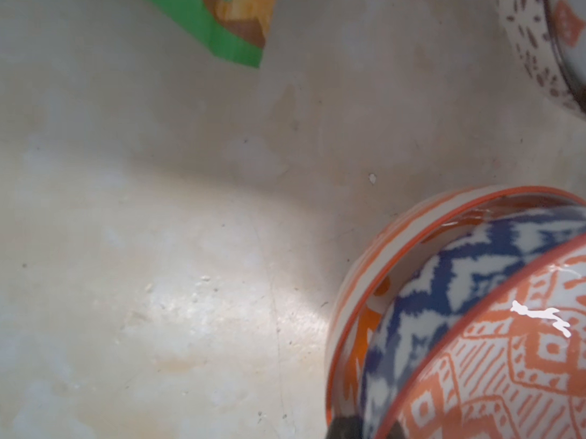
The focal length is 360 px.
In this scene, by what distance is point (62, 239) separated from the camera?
13.1 cm

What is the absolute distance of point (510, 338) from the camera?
4.89 inches

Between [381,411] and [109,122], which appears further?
[109,122]

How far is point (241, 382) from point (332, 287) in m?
0.056

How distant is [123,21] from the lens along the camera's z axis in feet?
0.370

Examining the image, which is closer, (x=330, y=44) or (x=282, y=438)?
(x=330, y=44)

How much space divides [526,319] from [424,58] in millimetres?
100

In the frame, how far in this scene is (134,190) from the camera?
0.129m

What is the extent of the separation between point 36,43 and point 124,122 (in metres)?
0.027

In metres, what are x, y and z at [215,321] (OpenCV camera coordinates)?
(-0.029, 0.038, 0.151)

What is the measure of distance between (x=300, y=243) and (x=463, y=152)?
0.079 m

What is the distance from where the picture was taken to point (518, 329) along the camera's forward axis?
12.4 cm

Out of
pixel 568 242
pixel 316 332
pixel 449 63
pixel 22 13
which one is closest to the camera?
pixel 568 242

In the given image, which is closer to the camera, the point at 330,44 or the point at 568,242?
the point at 568,242

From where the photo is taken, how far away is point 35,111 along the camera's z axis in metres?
0.117

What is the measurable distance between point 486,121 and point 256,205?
0.102 m

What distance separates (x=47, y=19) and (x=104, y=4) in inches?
0.58

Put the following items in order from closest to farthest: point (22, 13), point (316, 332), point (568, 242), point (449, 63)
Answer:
point (568, 242)
point (22, 13)
point (449, 63)
point (316, 332)

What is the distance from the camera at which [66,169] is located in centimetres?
12.4

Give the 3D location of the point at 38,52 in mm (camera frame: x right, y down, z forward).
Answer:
(-69, -43, 113)

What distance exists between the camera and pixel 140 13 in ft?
0.370

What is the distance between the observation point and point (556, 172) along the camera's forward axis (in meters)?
0.159

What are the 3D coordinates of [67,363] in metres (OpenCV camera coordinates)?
(-0.079, 0.049, 0.146)
